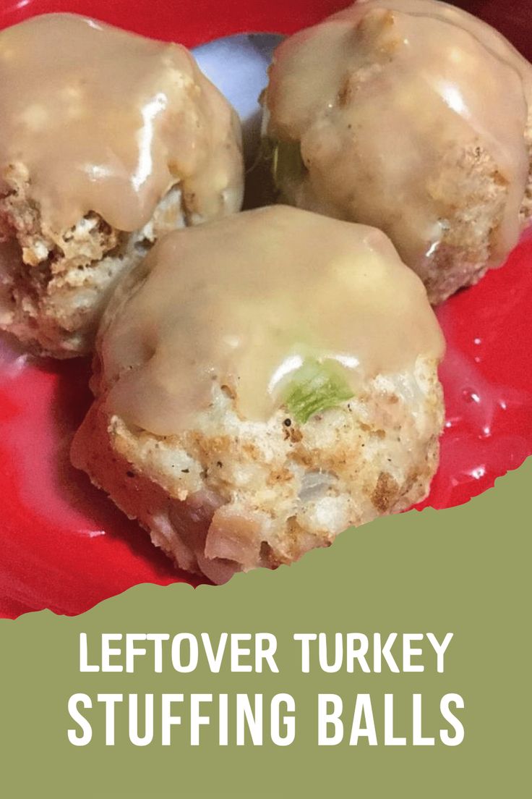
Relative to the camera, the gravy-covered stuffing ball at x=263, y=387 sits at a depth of 190 mm.
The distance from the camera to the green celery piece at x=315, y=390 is 192 mm.
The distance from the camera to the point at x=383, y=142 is 208 mm.
